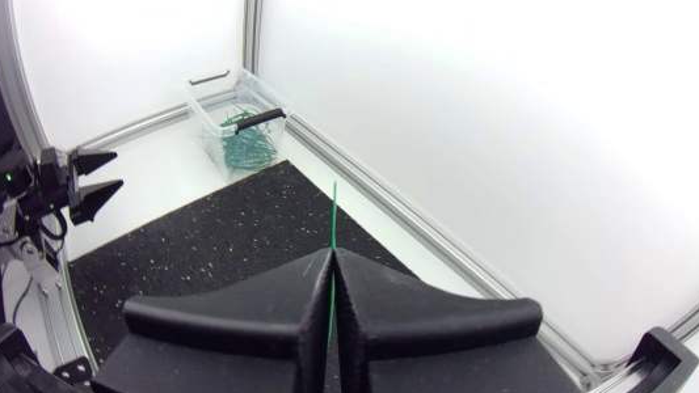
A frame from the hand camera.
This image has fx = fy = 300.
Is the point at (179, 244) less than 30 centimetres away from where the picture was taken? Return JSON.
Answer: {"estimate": false}
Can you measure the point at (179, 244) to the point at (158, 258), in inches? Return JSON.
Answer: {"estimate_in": 2.1}
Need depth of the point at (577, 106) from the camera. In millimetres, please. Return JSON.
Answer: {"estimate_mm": 336}
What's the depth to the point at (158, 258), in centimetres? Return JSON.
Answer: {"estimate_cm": 47.1}
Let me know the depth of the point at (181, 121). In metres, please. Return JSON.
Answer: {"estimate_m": 0.789}
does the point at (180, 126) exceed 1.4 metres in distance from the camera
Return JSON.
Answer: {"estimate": false}
